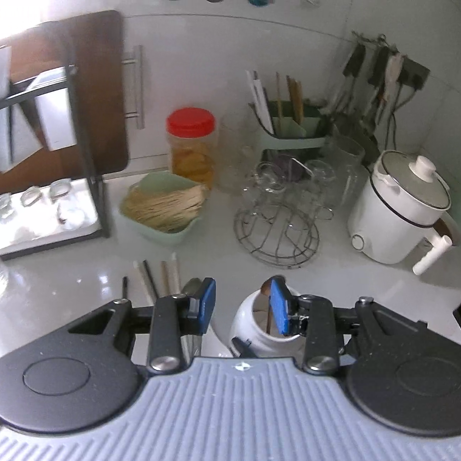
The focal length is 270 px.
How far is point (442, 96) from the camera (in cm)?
72.3
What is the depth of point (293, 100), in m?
0.505
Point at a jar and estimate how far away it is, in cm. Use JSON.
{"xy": [192, 136], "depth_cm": 45.5}
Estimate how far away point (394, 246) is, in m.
0.466
